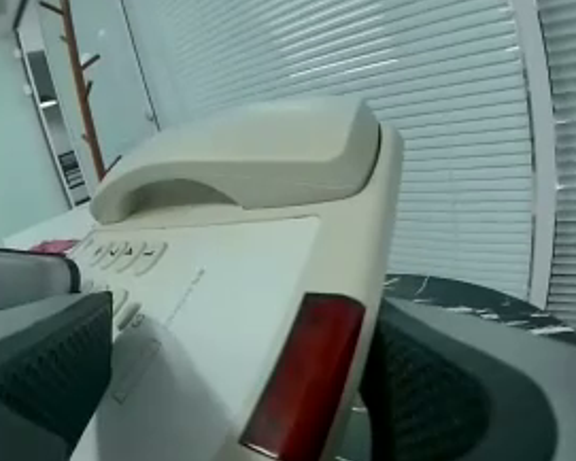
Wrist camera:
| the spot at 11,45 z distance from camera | 218 centimeters |
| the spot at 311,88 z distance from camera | 81 centimeters |
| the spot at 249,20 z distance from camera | 80 centimeters |
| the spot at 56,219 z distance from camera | 195 centimeters |
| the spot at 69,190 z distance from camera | 297 centimeters |
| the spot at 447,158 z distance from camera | 66 centimeters |
